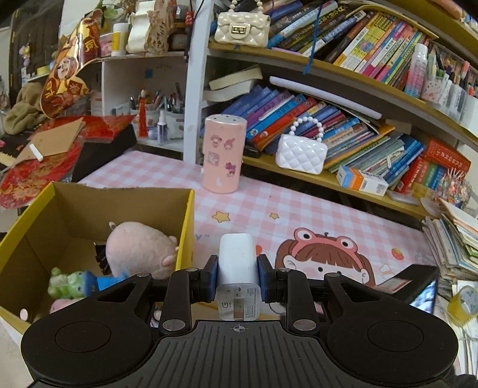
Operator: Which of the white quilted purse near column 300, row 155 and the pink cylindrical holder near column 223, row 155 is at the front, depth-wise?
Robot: Looks like the pink cylindrical holder.
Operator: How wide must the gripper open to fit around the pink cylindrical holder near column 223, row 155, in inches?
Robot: Approximately 3.4 inches.
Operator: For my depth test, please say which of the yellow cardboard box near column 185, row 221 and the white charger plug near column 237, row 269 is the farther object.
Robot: I think the yellow cardboard box.
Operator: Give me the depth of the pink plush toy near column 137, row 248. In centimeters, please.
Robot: Its depth is about 25.4 centimeters.
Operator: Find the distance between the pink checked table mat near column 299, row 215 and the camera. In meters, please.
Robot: Approximately 0.478 meters.
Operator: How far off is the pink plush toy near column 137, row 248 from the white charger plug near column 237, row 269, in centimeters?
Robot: Around 18.2 centimeters, point to point.
